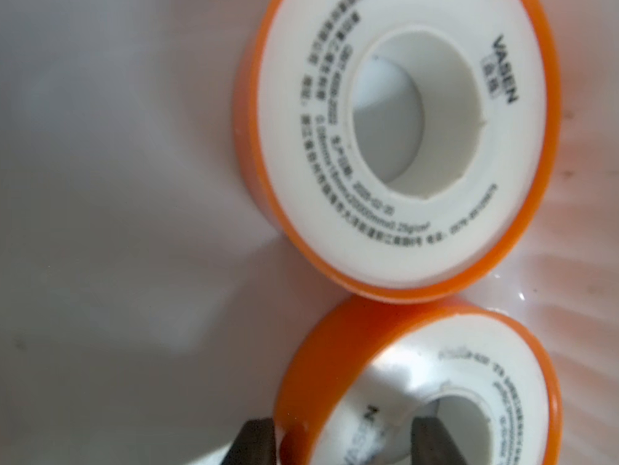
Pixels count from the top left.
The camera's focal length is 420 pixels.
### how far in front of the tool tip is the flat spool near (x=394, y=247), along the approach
0.8 cm.

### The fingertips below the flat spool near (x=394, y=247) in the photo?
Yep.

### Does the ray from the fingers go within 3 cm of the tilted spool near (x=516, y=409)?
Nope.

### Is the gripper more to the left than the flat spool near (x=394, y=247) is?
Yep.

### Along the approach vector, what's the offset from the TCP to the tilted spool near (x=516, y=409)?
0.6 cm.

